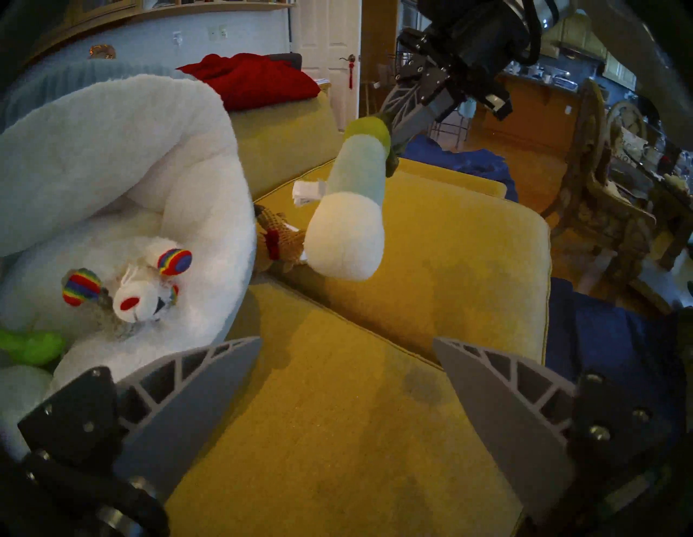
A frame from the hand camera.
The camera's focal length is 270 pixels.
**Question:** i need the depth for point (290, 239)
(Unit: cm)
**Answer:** 42.1 centimetres

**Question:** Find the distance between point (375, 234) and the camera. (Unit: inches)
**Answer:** 7.0 inches

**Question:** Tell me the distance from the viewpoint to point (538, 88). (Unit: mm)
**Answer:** 2858 millimetres

